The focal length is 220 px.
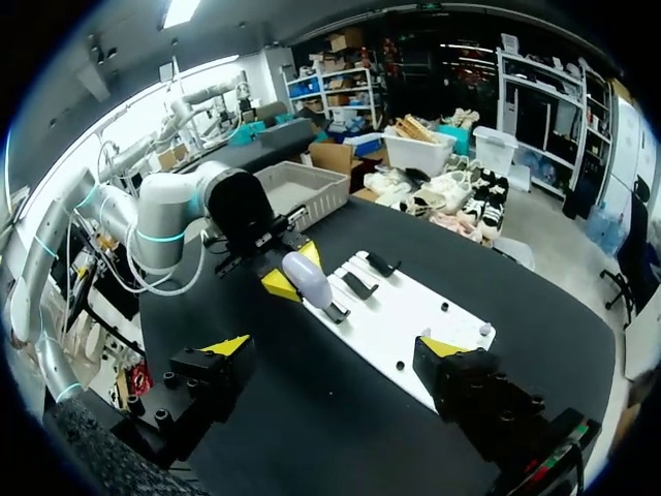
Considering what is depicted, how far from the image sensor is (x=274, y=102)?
9.826ft

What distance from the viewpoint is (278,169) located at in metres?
0.732

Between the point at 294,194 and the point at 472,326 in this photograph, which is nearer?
the point at 472,326

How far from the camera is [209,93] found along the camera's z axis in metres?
0.822

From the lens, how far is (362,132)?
3.088 meters

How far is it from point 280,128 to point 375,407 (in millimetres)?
1493

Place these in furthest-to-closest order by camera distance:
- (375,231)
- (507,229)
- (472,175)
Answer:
(507,229), (472,175), (375,231)

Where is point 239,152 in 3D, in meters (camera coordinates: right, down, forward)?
(-0.782, -0.873, 1.500)

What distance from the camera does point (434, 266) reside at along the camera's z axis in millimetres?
388

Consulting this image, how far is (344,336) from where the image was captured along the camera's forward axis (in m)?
0.316

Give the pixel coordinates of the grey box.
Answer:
(311, 192)

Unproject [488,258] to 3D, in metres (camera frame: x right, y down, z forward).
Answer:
(0.317, -0.001, 0.373)

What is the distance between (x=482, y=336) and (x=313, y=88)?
469.5 cm

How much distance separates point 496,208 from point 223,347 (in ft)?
3.316

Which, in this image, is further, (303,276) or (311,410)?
(311,410)

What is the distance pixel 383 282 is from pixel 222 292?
336 millimetres

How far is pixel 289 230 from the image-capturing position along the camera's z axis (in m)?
0.243

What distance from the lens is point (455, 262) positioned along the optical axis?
383 mm
